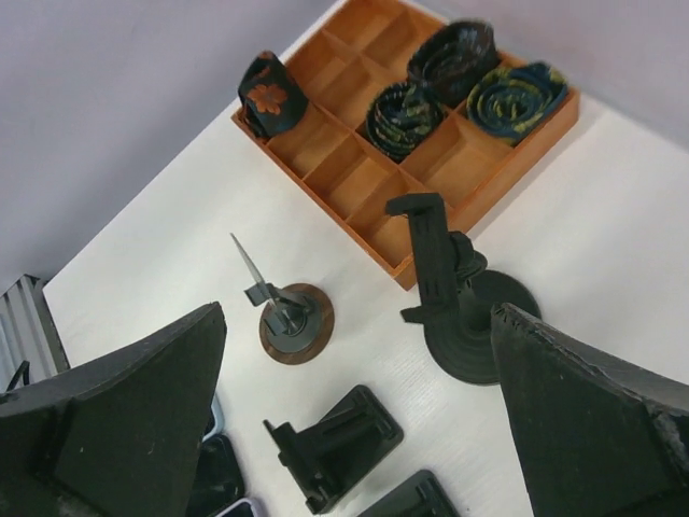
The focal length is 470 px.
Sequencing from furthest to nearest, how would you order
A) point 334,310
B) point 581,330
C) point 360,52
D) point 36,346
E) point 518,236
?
point 36,346, point 360,52, point 334,310, point 518,236, point 581,330

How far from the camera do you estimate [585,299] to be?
0.421 meters

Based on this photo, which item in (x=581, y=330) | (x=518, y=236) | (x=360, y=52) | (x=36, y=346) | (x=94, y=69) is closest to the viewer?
(x=581, y=330)

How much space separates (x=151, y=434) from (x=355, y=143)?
493 mm

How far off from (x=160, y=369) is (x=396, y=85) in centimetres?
46.5

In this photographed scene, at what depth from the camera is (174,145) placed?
2.563ft

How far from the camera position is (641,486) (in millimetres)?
68

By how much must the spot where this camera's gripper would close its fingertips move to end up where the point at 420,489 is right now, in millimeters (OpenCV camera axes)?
(62, 184, 251)

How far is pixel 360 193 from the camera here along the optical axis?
22.05 inches

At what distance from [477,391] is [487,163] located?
24.3cm

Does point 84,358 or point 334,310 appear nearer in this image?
point 334,310

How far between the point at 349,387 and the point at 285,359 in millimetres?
82

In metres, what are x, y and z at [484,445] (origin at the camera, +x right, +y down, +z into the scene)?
(0.127, 0.168, 0.412)

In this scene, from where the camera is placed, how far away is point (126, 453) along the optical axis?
0.290ft

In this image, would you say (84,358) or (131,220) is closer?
(84,358)

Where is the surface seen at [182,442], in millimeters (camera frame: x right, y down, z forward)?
(-39, 45, 114)

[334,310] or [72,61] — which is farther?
[72,61]

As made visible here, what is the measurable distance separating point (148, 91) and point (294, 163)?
0.883 ft

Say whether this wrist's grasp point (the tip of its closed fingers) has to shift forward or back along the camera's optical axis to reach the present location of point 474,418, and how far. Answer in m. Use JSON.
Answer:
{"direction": "forward", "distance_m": 0.274}

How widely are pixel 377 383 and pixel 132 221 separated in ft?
1.529

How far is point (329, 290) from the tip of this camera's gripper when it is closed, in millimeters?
386

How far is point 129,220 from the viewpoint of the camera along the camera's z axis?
0.719 metres

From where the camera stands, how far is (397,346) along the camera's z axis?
478mm

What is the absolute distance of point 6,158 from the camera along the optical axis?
2.124 feet

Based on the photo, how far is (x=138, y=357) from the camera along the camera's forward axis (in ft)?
0.323

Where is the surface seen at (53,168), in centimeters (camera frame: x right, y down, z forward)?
(-42.5, -13.1, 69.2)

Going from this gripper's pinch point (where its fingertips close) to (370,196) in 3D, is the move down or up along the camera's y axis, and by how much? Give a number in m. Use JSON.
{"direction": "up", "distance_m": 0.085}
